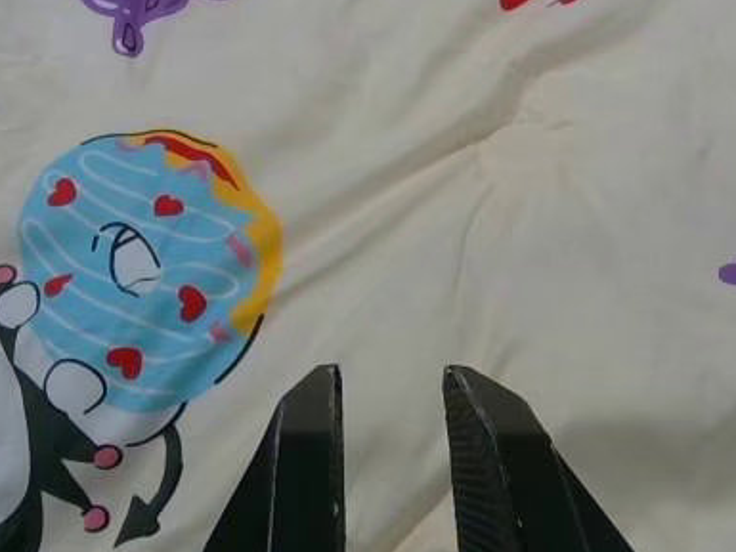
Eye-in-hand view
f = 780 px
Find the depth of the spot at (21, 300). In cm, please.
31.6 cm.
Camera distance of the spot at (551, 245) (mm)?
Close to 332 mm.
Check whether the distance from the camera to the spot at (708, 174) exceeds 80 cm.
No.
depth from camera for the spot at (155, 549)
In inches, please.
Roughly 11.2 in from the viewpoint.
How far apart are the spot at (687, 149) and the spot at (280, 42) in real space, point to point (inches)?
roughly 7.9 in
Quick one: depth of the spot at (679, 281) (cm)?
The camera is 31.9 cm from the spot at (679, 281).
